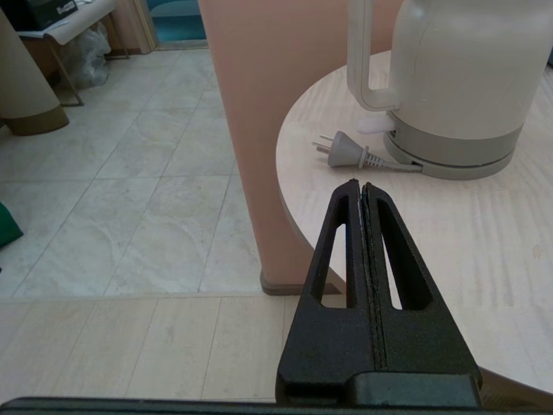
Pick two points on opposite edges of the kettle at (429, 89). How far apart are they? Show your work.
Physical size ≈ 17.0 cm
Edge pixels: (349, 89), (536, 89)
Size in pixels = 536 − 349 = 187 px
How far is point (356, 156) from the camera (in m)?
0.39
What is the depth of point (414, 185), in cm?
38.6
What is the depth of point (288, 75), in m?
0.72
